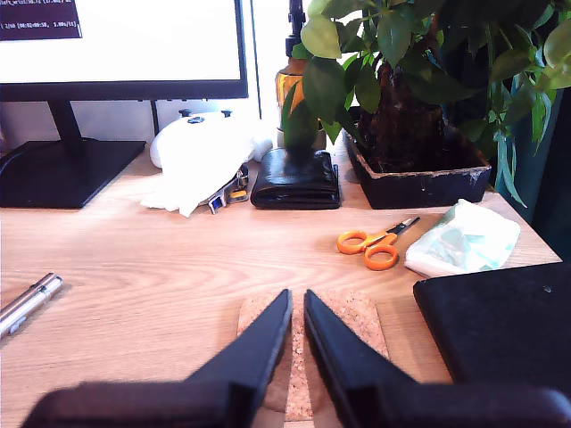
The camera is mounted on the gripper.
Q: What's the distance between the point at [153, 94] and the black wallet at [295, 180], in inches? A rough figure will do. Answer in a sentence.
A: A straight line from the point at [153, 94] to the black wallet at [295, 180] would be 7 inches long.
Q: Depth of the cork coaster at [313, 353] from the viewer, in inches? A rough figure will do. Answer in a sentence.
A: In camera coordinates, the cork coaster at [313, 353] has a depth of 4 inches.
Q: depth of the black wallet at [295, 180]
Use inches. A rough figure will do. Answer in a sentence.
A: From where the picture was taken, the black wallet at [295, 180] is about 17 inches away.
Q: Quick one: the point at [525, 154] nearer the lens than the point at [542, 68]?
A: No
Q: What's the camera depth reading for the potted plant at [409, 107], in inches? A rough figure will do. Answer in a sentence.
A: The camera is separated from the potted plant at [409, 107] by 17 inches.
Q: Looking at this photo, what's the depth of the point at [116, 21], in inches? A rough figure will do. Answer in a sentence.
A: The distance from the camera to the point at [116, 21] is 15 inches.
